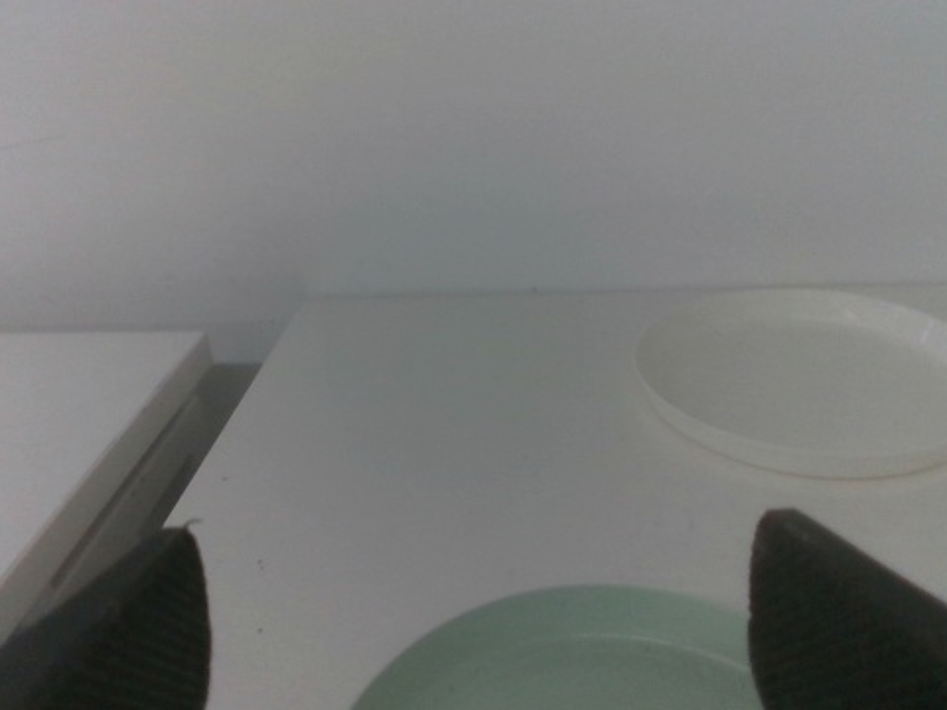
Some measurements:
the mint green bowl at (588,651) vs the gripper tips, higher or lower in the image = Lower
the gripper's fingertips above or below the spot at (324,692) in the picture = Above
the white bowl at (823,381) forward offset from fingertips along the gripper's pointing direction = 35.9 cm
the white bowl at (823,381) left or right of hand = Right
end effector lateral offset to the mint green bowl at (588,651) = Right: 4.8 cm
